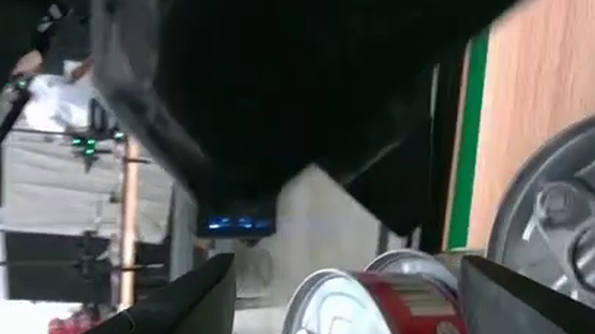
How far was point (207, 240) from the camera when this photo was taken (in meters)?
3.028

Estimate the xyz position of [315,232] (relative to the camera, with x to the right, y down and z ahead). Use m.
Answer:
(0.093, 0.326, 2.351)

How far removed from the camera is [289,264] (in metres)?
2.633

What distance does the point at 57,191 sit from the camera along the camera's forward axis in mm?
3159

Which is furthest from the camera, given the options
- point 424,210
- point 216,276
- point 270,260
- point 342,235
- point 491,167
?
point 270,260

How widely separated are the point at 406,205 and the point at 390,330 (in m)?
0.034

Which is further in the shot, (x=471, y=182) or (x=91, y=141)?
(x=91, y=141)

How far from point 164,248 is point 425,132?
3027 mm

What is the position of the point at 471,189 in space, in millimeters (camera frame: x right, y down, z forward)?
(100, 13, 270)

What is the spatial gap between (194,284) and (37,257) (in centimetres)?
353.4

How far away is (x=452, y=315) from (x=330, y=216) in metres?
2.115

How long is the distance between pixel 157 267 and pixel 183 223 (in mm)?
362

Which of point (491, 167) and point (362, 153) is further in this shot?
point (491, 167)

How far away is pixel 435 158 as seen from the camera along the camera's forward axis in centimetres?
30.1

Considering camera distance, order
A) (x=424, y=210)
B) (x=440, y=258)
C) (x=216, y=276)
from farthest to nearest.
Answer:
(x=440, y=258), (x=424, y=210), (x=216, y=276)

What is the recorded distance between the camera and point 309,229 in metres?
2.424

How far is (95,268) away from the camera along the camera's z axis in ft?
10.122

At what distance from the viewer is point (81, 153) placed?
316.8 cm

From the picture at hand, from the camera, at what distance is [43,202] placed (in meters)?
3.150

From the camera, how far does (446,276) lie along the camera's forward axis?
0.470ft

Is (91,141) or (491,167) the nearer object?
(491,167)

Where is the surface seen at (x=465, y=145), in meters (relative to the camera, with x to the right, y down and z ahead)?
(0.098, -0.012, 0.276)

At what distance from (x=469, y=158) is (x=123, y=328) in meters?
0.243
